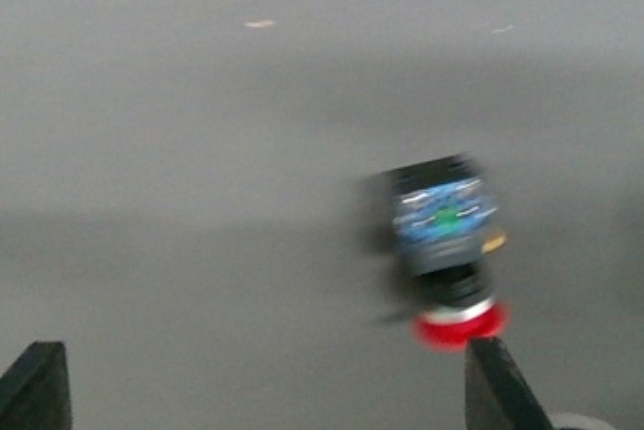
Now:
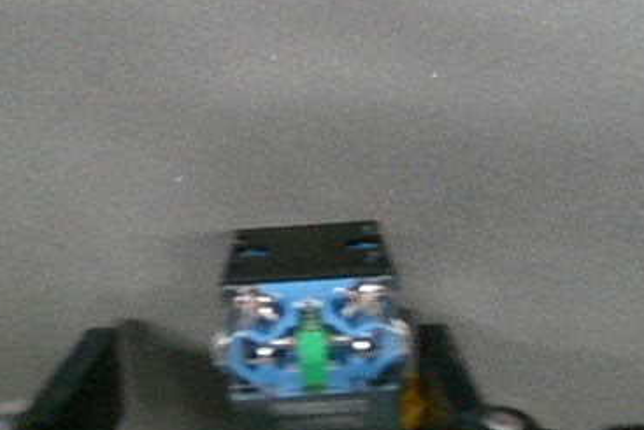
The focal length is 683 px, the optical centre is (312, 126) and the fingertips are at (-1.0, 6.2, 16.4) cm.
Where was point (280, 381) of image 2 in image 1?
[428, 235]
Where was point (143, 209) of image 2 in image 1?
[338, 168]
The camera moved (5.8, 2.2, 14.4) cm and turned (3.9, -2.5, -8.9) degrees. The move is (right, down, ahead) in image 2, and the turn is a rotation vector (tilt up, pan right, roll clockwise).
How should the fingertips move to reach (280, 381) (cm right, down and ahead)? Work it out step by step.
In image 1: (428, 235)
Lens distortion: small
Without the rotation = (428, 235) rotated by (-3.9, 2.5, 8.9) degrees = (438, 304)
Parallax in x = 438 - 280 = 158 px
Pixels from centre = 438 - 312 = 126 px
Depth = (focal length · move right - pixels from centre · move ahead) / parallax = (683 · 5.8 - 126 · 14.4) / 158 = (3961.4 - 1814.4) / 158 = 2147 / 158 = 13.6 cm
Right of the camera = (x - centre x) · depth / focal length = (280 - 312) · 13.6 / 683 = -0.6 cm
Down from the camera = (y - centre y) · depth / focal length = (381 - 126) · 13.6 / 683 = 5.1 cm
From the fingertips = (right, down, depth) - fingertips = (-0.6, 5.1, 13.6) - (-1.0, 6.2, 16.4) = (0.4, -1.1, -2.8) cm
Between the fingers? maybe
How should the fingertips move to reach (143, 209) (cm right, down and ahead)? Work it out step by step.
In image 1: (338, 168)
Lens distortion: small
Without the rotation = (338, 168) rotated by (-3.9, 2.5, 8.9) degrees = (358, 221)
Parallax in x = 358 - 143 = 215 px
Pixels from centre = 358 - 312 = 46 px
Depth = (focal length · move right - pixels from centre · move ahead) / parallax = (683 · 5.8 - 46 · 14.4) / 215 = (3961.4 - 662.4) / 215 = 3299 / 215 = 15.3 cm
Right of the camera = (x - centre x) · depth / focal length = (143 - 312) · 15.3 / 683 = -3.8 cm
Down from the camera = (y - centre y) · depth / focal length = (209 - 126) · 15.3 / 683 = 1.9 cm
From the fingertips = (right, down, depth) - fingertips = (-3.8, 1.9, 15.3) - (-1.0, 6.2, 16.4) = (-2.8, -4.3, -1.1) cm
Between the fingers? no
